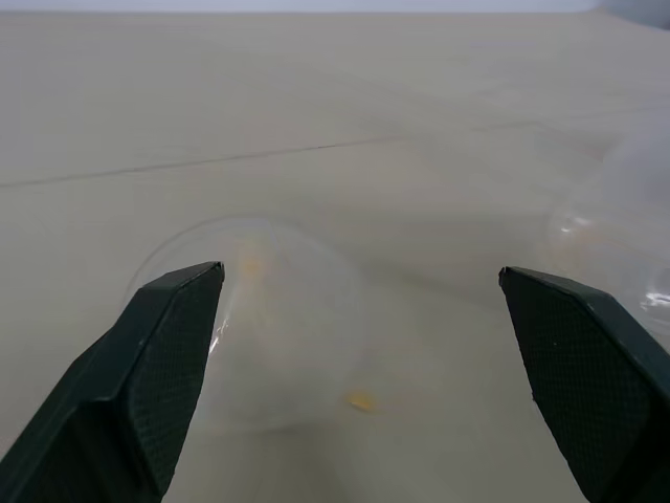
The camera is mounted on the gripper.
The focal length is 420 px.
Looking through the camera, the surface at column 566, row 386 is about 74 mm away.
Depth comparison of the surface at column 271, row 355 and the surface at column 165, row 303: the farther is the surface at column 271, row 355.
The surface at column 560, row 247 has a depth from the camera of 211 mm.
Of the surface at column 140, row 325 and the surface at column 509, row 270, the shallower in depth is the surface at column 140, row 325.
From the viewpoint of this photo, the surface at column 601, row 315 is 68 mm away.
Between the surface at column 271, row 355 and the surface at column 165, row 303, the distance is 84 mm.
